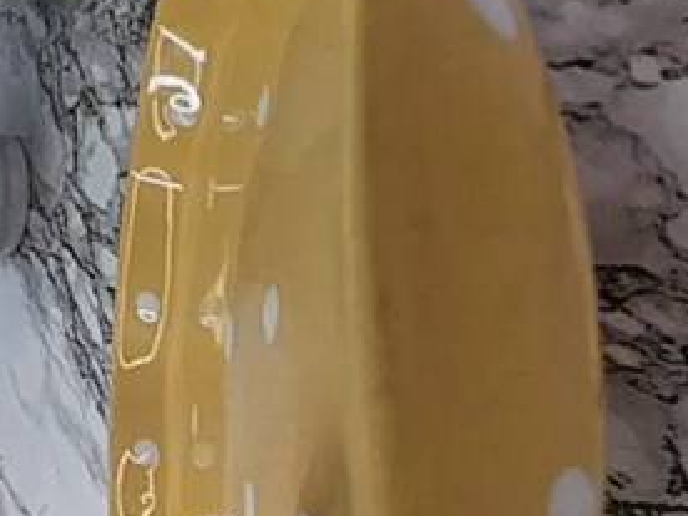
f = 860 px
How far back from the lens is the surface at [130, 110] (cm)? Around 25.5 centimeters.
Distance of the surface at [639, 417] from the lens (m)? Around 0.139 meters.
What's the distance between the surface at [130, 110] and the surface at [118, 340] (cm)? Around 7.6 centimeters.
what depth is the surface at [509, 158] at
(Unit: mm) Around 74 millimeters.
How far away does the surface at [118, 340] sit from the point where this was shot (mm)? Around 218 millimeters.
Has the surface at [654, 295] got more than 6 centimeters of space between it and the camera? Yep.
